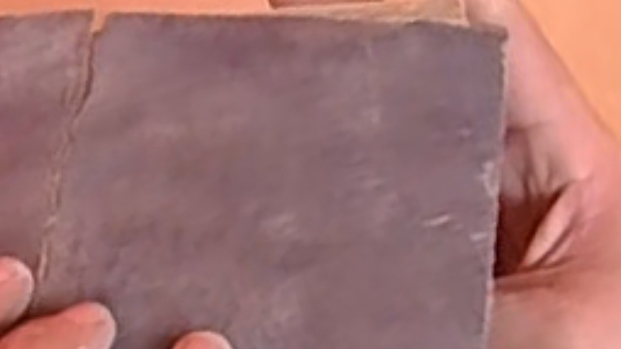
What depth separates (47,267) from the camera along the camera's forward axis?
0.307 metres

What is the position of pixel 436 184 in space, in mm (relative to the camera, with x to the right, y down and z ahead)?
(28, 2, 303)

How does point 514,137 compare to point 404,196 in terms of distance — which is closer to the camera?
point 404,196

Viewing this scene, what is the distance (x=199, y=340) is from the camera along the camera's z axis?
28.7cm

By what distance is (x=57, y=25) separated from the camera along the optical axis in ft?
1.108

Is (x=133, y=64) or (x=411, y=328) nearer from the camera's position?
(x=411, y=328)

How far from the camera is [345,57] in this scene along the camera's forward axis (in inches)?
12.59

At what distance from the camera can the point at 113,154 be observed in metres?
0.318

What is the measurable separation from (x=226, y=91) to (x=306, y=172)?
0.029 meters

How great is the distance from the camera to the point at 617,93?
2.066ft

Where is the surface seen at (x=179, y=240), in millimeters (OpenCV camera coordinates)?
(-29, 15, 304)

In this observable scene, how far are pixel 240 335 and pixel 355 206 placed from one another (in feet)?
0.125

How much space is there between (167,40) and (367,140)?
0.184 feet

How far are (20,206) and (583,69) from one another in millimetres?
372

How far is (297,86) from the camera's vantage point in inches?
12.57

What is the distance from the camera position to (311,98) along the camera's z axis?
1.041 feet

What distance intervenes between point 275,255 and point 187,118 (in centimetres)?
4.1

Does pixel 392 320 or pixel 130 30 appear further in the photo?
pixel 130 30

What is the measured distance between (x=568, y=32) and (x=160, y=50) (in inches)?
13.51

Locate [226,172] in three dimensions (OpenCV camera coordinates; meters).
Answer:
(-0.019, -0.001, 0.313)

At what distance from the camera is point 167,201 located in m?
0.310
